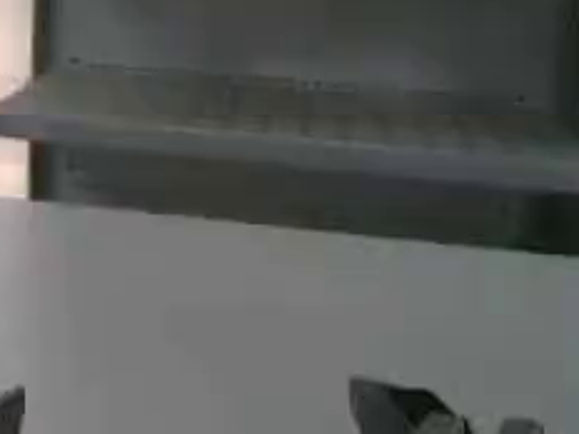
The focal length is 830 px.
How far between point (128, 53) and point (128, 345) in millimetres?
1143

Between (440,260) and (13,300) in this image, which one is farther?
(440,260)

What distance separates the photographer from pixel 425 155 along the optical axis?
1.14m

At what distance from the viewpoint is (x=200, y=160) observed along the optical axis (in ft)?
4.97

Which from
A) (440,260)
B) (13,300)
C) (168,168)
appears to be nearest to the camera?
(13,300)

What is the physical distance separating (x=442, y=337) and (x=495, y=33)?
107.8 cm

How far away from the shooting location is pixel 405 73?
1486mm

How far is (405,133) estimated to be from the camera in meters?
1.23

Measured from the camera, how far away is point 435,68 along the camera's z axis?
1481 millimetres

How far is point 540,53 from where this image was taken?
1463 mm

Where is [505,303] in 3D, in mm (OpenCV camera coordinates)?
(132, 54, 537)

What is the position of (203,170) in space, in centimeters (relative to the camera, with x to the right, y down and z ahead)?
(-16.2, -8.4, 152.3)

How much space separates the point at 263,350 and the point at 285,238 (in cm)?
17.3

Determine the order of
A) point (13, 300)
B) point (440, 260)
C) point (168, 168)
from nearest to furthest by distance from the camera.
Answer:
point (13, 300), point (440, 260), point (168, 168)

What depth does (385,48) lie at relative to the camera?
147.0 cm

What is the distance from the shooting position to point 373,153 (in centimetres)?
114.0

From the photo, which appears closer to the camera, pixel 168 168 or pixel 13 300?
pixel 13 300

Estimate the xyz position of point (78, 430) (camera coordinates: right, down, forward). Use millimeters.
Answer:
(-92, 93, 349)

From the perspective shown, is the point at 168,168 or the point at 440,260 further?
the point at 168,168

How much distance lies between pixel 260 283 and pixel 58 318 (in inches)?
5.29

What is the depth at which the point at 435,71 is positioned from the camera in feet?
4.86

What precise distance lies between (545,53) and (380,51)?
10.67 inches

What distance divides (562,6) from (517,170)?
1.420 feet
